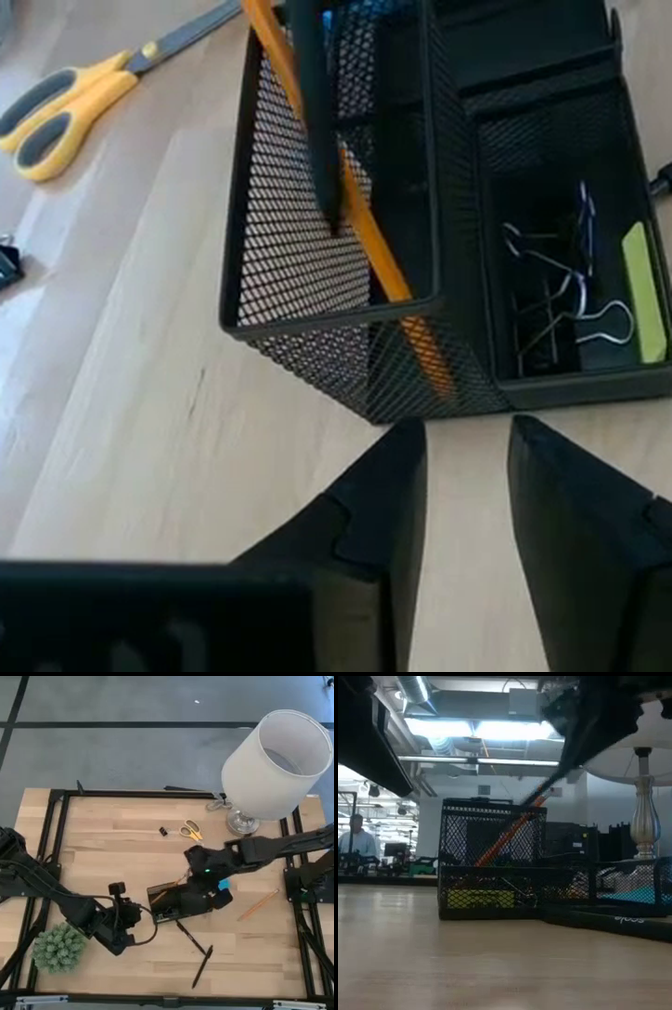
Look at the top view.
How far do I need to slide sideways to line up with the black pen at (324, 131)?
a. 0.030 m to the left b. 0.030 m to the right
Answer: a
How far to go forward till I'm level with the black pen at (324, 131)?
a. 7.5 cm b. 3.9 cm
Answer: a
